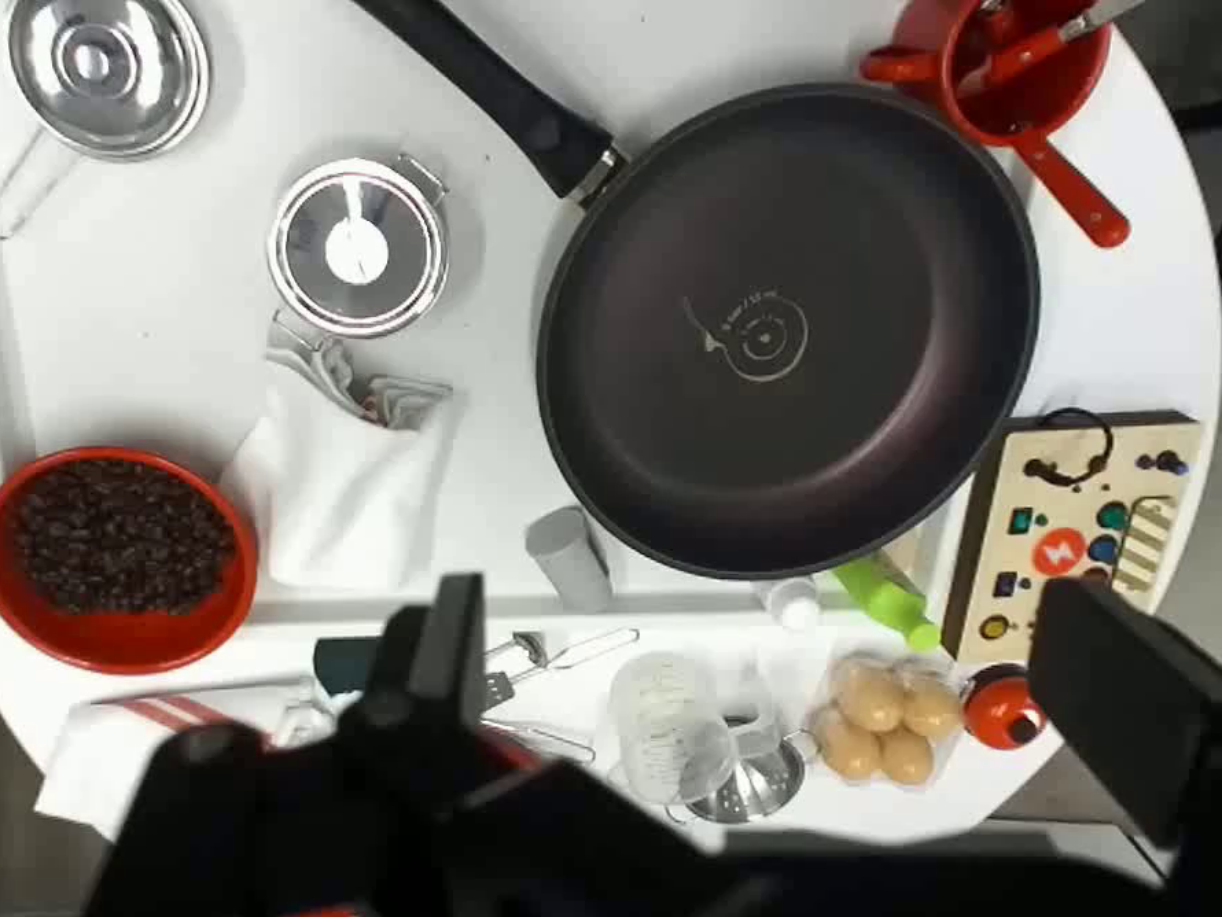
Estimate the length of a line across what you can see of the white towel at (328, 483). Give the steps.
Physical size ≈ 13.4 cm
Edge pixels: (230, 462), (433, 507)
Size in the image = √((433 - 230)² + (507 - 462)²) = 208 px
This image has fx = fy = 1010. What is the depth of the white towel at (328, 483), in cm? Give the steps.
Distance from the camera = focal length · physical size / size in the image = 1010 · 13.4 / 208 = 65.1 cm
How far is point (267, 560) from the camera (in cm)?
68.8
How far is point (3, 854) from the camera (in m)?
1.734
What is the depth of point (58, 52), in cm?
52.8
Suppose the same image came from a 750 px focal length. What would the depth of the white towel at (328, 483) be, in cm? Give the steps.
Distance from the camera = focal length · physical size / size in the image = 750 · 13.4 / 208 = 48.3 cm
